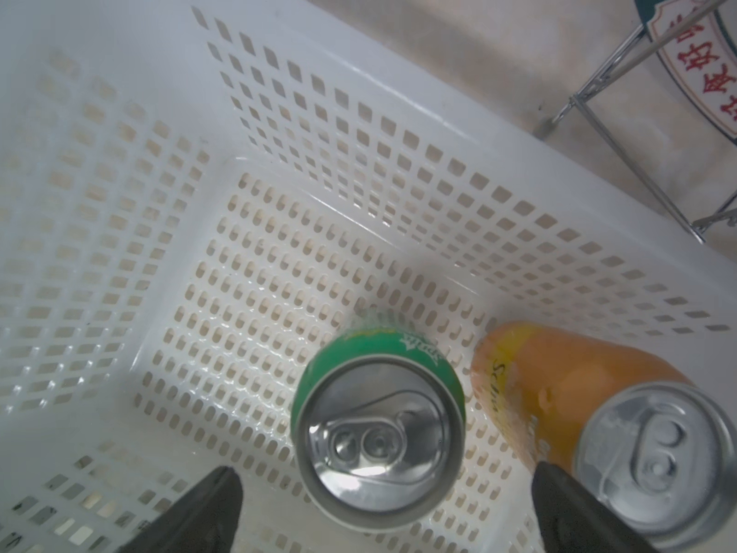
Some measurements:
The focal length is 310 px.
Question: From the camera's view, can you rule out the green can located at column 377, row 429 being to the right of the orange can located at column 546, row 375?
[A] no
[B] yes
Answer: B

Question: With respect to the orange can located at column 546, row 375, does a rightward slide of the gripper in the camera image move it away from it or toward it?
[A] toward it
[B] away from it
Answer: A

